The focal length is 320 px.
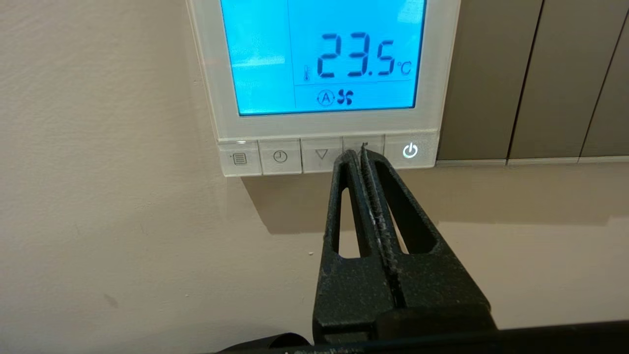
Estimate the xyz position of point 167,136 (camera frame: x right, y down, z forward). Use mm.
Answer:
(-63, -19, 134)

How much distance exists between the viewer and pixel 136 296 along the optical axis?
18.1 cm

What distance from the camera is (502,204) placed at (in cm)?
15.3

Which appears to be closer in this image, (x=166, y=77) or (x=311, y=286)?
(x=166, y=77)

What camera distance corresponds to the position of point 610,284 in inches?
7.13

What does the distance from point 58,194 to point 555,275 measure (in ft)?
0.863

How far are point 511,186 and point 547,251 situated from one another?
0.172 ft

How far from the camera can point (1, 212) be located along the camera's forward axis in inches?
5.98

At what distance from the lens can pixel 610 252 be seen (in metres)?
0.169

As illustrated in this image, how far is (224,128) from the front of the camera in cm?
11.4

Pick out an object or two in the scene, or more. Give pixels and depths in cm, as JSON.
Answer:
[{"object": "power key", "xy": [410, 151], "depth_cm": 11.9}, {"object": "buttons", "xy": [280, 157], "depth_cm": 12.0}]

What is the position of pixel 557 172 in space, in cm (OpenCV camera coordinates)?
(11.1, -0.4, 14.5)

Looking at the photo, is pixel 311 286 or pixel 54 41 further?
pixel 311 286

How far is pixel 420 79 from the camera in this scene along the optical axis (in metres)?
0.106

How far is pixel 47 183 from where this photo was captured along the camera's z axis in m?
0.145

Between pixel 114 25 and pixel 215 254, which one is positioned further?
pixel 215 254

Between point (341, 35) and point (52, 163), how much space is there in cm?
13.8

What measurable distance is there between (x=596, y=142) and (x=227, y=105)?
139mm
